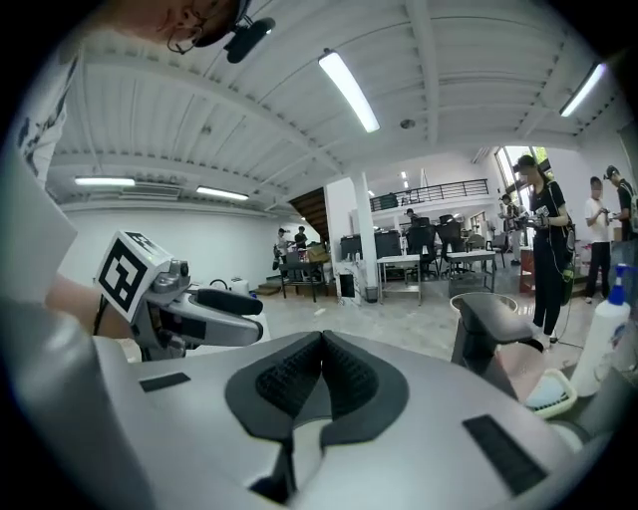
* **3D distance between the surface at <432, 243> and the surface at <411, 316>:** 4.8 ft.
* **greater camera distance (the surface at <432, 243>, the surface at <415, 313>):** The surface at <432, 243>.
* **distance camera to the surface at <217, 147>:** 6.7 ft.
